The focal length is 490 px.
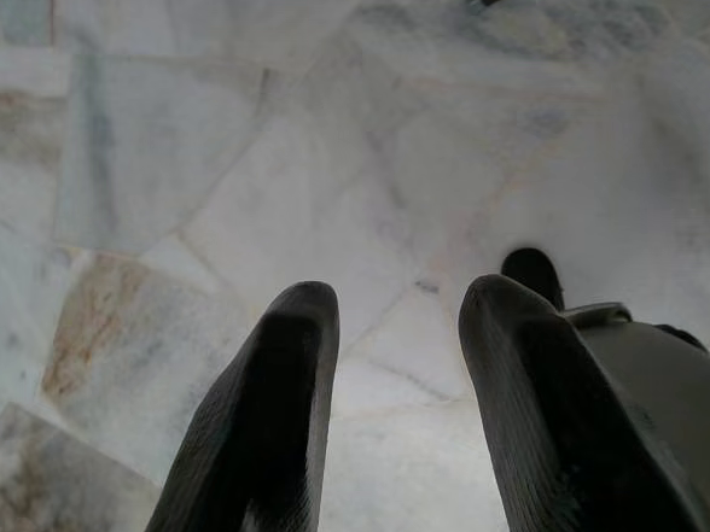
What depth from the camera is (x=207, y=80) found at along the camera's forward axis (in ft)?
2.461

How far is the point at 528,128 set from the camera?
621mm

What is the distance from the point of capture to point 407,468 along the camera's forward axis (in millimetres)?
679

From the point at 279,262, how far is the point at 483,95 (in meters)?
0.361

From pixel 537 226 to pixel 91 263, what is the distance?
0.699 metres

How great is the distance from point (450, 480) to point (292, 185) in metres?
0.466

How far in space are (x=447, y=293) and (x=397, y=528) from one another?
33.9 cm

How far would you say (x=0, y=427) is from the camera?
2.889 ft

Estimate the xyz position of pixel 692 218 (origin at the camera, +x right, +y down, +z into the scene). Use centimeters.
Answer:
(40.8, -5.7, 58.1)

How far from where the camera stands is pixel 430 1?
2.133 feet

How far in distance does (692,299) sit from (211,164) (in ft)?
2.215

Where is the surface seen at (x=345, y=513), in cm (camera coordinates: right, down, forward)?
(-1.3, 35.5, 70.3)

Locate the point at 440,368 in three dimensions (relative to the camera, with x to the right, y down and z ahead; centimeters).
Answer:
(11.5, 13.8, 66.1)

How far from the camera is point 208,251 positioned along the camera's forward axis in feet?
2.462

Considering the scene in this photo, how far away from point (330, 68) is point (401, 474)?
1.894ft

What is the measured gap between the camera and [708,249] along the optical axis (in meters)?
0.578

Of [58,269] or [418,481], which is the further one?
[58,269]

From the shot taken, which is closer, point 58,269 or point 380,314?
point 380,314

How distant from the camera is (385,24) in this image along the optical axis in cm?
66.6

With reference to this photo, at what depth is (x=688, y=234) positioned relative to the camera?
1.911 feet

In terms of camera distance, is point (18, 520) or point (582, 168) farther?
point (18, 520)
